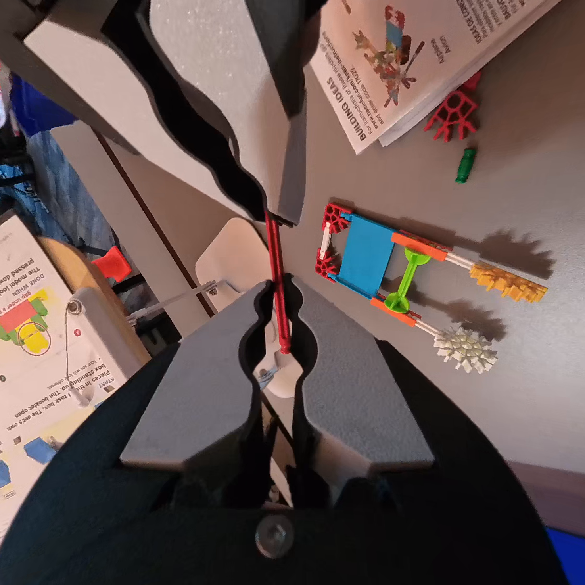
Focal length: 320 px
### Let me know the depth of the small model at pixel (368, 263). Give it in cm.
25.4 centimeters

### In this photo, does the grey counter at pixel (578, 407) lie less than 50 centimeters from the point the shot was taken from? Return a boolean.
true

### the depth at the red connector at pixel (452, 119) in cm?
18.6 centimeters

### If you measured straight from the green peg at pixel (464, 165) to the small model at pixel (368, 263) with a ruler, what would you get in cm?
9.0 centimeters

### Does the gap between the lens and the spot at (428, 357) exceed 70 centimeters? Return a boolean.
false

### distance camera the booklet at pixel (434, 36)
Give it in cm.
16.3 centimeters

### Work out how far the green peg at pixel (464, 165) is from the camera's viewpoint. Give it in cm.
18.7 centimeters

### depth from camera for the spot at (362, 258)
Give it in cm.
25.6 centimeters

